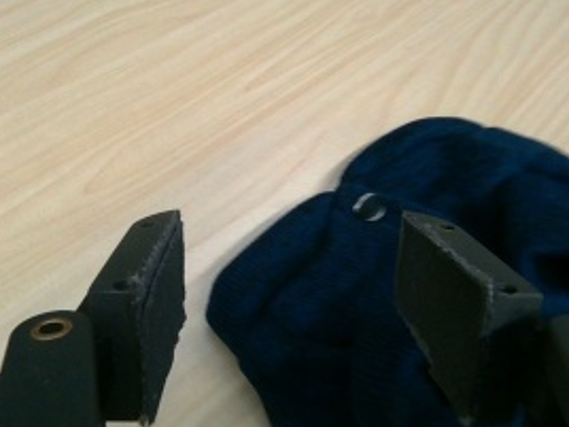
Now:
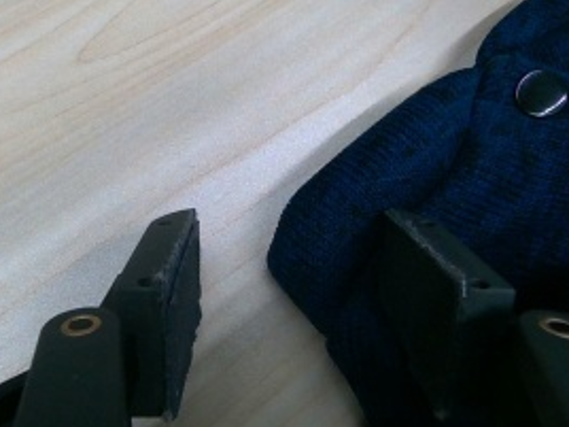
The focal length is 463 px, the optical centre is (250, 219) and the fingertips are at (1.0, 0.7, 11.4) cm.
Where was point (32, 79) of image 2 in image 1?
[56, 204]
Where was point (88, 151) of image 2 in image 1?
[92, 249]
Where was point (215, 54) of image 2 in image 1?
[173, 184]
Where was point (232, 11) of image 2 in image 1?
[186, 155]
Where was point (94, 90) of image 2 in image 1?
[95, 210]
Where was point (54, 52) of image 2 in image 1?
[70, 186]
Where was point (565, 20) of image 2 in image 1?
[388, 159]
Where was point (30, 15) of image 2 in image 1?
[55, 163]
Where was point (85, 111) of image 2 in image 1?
[90, 223]
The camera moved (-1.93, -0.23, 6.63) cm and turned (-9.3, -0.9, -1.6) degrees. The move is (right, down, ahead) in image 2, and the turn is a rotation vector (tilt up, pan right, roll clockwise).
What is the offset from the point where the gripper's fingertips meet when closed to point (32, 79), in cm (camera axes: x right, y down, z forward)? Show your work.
Same point in image 1: (56, 204)
Lens distortion: small
Corrected for the turn = (56, 204) rotated by (9.3, 0.9, 1.6) degrees = (62, 123)
Parallax in y = 123 - 79 = 44 px
Pixels from centre = 123 - 219 = -96 px
Depth = (focal length * move down - pixels from centre * move ahead) / parallax = (463 * (-0.23) - (-96) * 6.63) / 44 = (-106.49 - (-636.48)) / 44 = 529.99 / 44 = 12.0 cm
Right of the camera = (x - centre x) * depth / focal length = (32 - 250) * 12.0 / 463 = -5.7 cm
Down from the camera = (y - centre y) * depth / focal length = (79 - 219) * 12.0 / 463 = -3.6 cm
From the fingertips = (right, down, depth) - fingertips = (-5.7, -3.6, 12.0) - (1.0, 0.7, 11.4) = (-6.7, -4.3, 0.6) cm
Is that point where the fingertips would close? no
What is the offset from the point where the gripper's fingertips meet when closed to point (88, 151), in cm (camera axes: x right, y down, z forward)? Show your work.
Same point in image 1: (92, 249)
Lens distortion: small, but the shift is too small to rely on once the turn is undone
Depth by eye: about 12.3 cm
Right of the camera = (x - centre x) * depth / focal length = (88 - 250) * 12.3 / 463 = -4.3 cm
Down from the camera = (y - centre y) * depth / focal length = (151 - 219) * 12.3 / 463 = -1.8 cm
From the fingertips = (right, down, depth) - fingertips = (-4.3, -1.8, 12.3) - (1.0, 0.7, 11.4) = (-5.3, -2.5, 0.9) cm
Is that point where the fingertips would close? no
